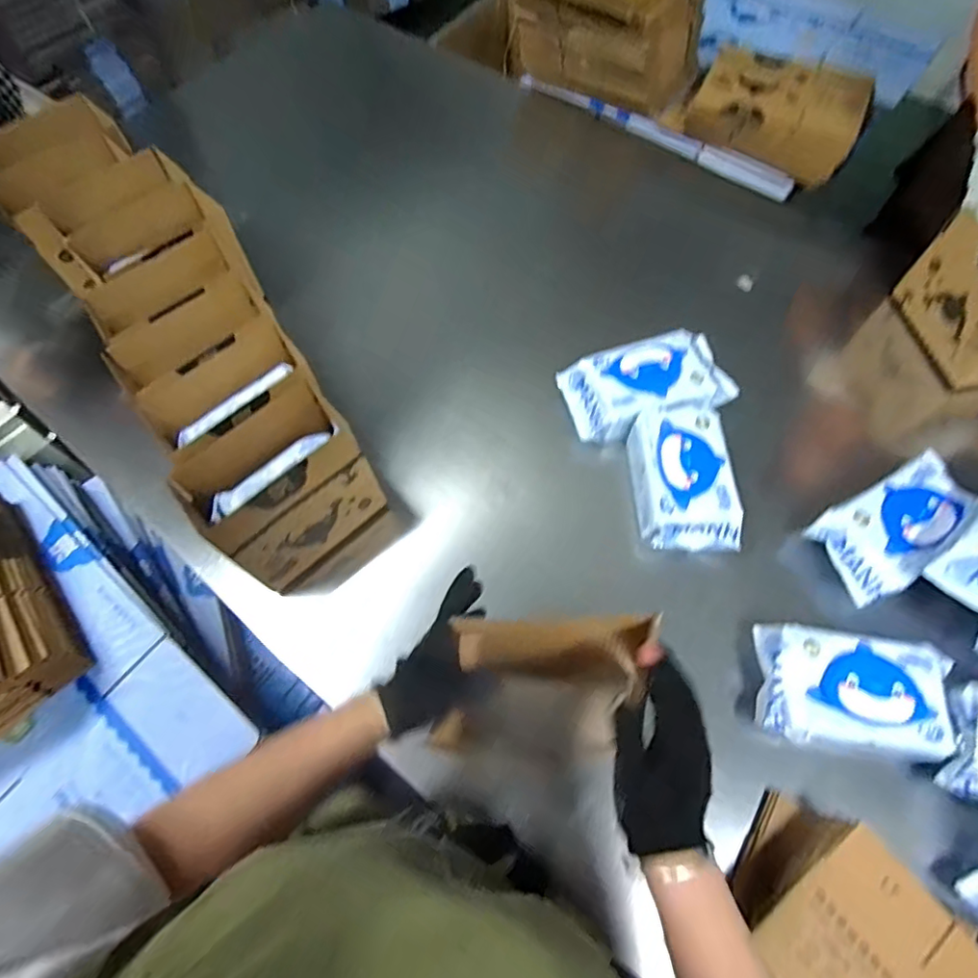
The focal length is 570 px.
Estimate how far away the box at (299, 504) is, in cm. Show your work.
Edges: (231, 429), (347, 578)
Real span ≈ 23.7 cm
Span in the image = √((347 - 231)² + (578 - 429)²) = 189 px
Depth = focal length × real span / span in the image = 570 × 23.7 / 189 = 71.5 cm
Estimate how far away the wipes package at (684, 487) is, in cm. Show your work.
Edges: (686, 404), (686, 552)
Real span ≈ 18.7 cm
Span in the image = 552 - 404 = 148 px
Depth = focal length × real span / span in the image = 570 × 18.7 / 148 = 72.0 cm
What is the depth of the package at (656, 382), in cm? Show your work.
Edges: (567, 410), (714, 361)
Real span ≈ 21.6 cm
Span in the image = √((714 - 567)² + (410 - 361)²) = 155 px
Depth = focal length × real span / span in the image = 570 × 21.6 / 155 = 79.4 cm
